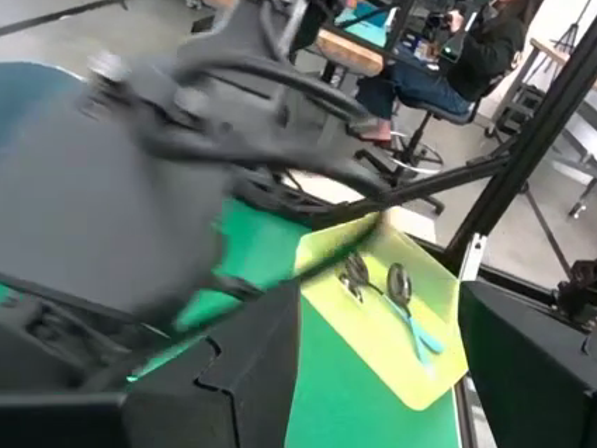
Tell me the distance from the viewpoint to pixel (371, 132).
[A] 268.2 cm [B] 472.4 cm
A
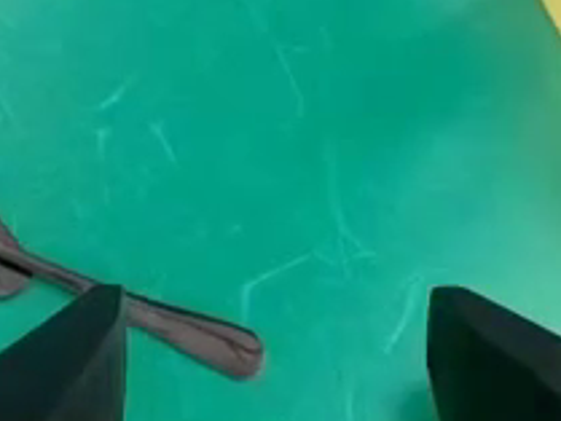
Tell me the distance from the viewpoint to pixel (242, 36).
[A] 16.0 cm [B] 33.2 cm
B
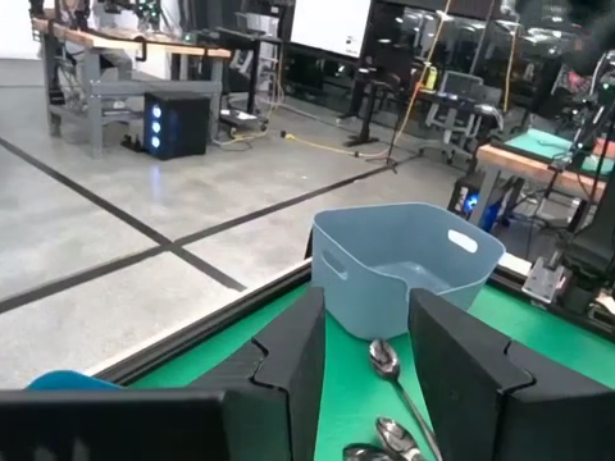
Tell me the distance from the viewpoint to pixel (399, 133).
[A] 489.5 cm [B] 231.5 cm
A
